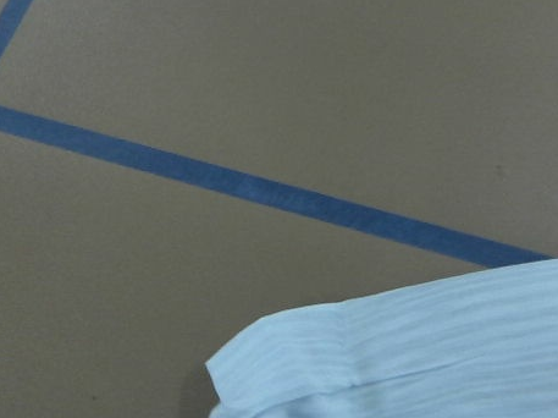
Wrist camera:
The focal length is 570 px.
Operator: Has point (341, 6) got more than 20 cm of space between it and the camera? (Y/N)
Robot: Y
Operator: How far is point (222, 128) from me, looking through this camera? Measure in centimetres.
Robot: About 21.9 cm.
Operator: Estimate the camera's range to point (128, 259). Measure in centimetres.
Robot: 20.1 cm.
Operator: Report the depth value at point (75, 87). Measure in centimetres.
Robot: Somewhere near 22.5 cm.
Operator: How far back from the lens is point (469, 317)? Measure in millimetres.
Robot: It's 194 mm away.
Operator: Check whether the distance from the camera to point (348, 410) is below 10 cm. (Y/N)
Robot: N
